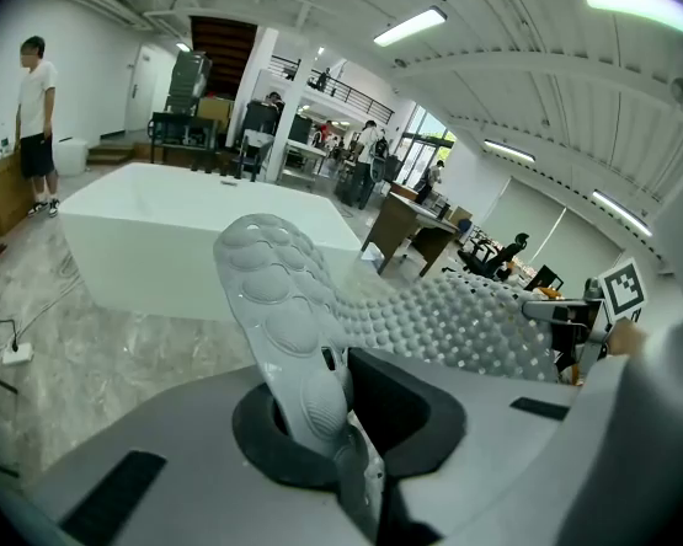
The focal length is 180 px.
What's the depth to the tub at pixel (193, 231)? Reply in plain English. It's roughly 0.55 meters from the lens.
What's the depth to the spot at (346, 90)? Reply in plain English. It's roughly 4.16 meters from the lens.
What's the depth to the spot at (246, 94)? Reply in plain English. It's roughly 2.22 meters from the lens.
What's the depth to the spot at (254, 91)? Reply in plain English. It's roughly 2.59 meters from the lens.
